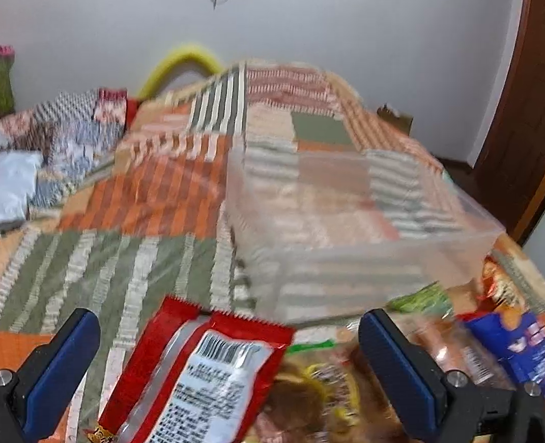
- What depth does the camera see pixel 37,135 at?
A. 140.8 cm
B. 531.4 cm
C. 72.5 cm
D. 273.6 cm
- C
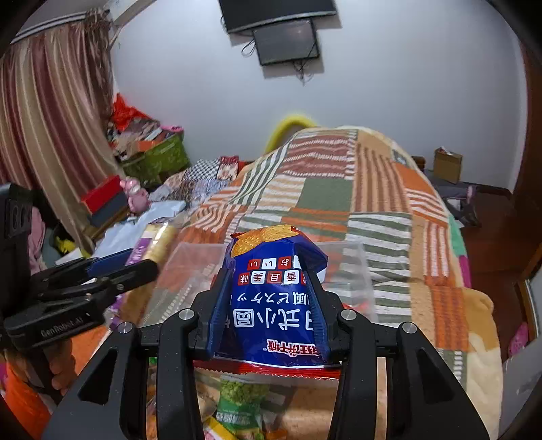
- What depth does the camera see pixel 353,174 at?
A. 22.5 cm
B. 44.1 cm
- B
